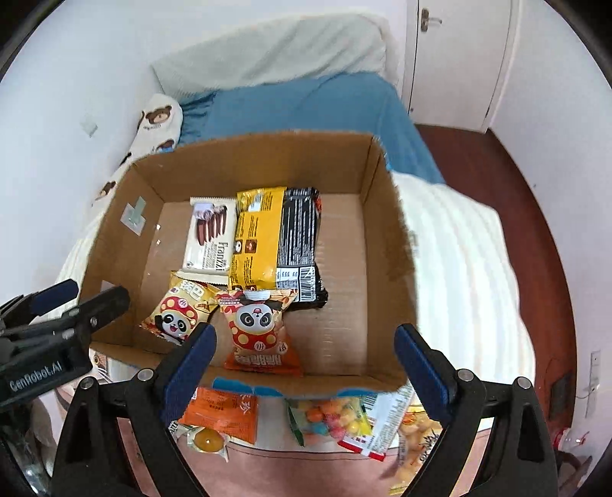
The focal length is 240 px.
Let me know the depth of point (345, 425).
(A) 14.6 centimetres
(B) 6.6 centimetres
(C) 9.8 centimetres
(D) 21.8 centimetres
(D)
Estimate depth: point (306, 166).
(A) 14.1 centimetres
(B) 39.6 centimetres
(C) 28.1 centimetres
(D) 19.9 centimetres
(C)
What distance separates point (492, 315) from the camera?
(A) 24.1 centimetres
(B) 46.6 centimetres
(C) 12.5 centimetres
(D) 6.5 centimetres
(A)
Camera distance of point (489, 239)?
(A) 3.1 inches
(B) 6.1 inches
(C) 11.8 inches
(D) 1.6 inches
(C)
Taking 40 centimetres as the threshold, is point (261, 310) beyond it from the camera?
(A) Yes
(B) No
(B)
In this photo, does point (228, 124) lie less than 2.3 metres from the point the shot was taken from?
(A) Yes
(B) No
(A)
